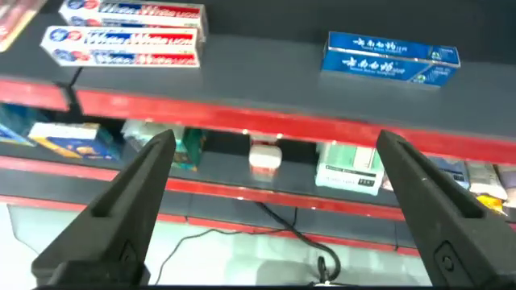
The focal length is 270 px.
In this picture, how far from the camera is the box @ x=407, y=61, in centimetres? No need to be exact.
About 37 cm
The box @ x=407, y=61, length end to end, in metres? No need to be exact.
About 0.18 m
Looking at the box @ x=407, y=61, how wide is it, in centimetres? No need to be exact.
About 5 cm
